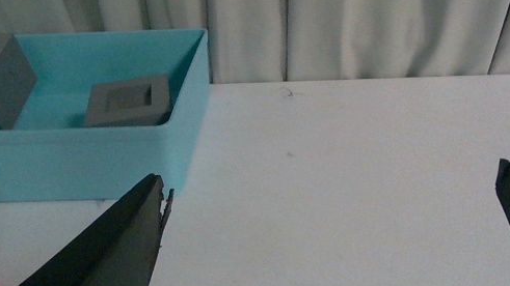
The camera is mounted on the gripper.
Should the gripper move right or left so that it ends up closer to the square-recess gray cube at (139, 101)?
Left

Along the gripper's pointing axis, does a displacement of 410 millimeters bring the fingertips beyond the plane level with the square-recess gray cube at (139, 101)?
Yes

